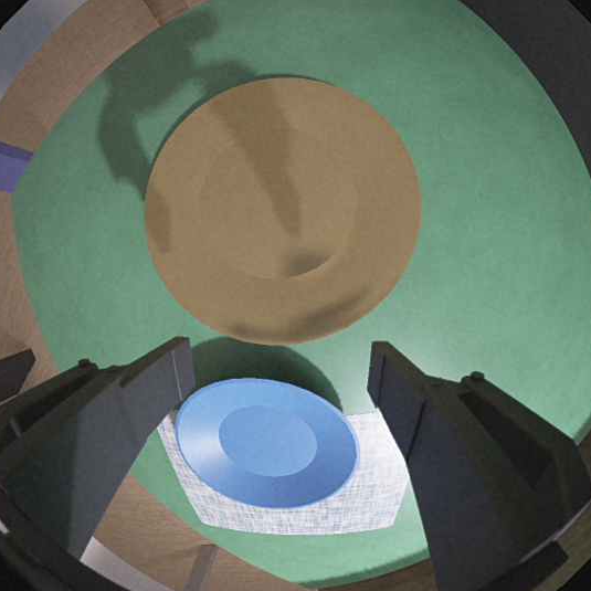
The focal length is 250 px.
For point (225, 508) and the plate located at (282, 211), whose distance to the camera is larger? -> Point (225, 508).
How far is the plate located at (282, 211) to point (117, 160)? (in inches) Round it. Write numbers in words. -> Seven inches.
Are the camera and point (487, 278) more than 3 inches apart? Return a boolean. -> True
